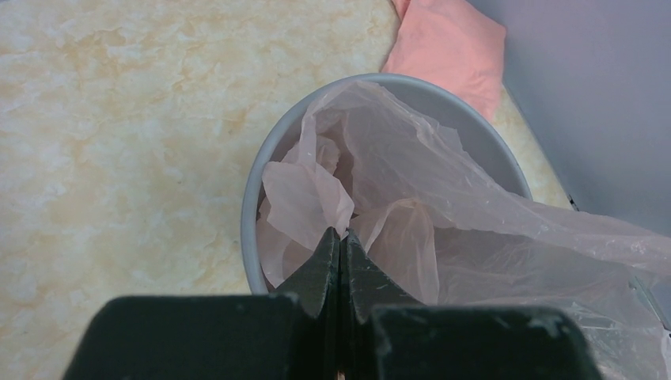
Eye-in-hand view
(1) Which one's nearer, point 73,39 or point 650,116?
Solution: Point 73,39 is closer.
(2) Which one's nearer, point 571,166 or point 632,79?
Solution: Point 632,79 is closer.
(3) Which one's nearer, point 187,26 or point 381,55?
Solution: Point 187,26 is closer.
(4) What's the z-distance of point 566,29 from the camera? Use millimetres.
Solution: The depth is 643 millimetres.
